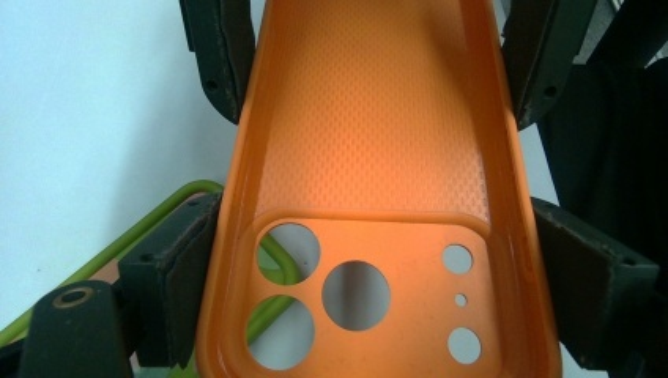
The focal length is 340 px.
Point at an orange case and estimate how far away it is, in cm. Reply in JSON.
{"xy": [377, 161], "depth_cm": 8.9}
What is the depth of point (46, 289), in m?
0.16
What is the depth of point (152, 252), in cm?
6.2
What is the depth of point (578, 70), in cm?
32.1
